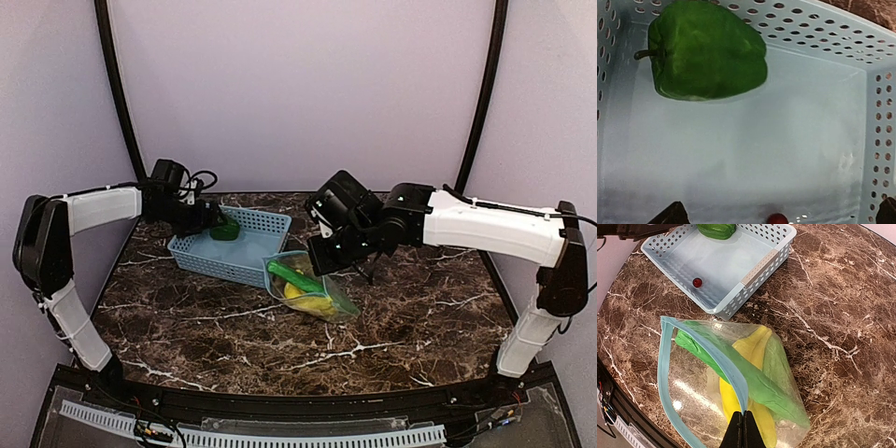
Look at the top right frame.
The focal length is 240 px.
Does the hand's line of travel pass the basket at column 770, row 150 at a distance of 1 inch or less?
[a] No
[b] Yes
[a] No
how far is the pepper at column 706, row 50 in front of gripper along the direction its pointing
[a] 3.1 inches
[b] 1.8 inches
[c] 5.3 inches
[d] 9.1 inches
[a] 3.1 inches
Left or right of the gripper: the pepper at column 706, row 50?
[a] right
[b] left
[b] left
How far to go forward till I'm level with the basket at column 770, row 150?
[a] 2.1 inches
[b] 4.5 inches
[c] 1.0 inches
[b] 4.5 inches
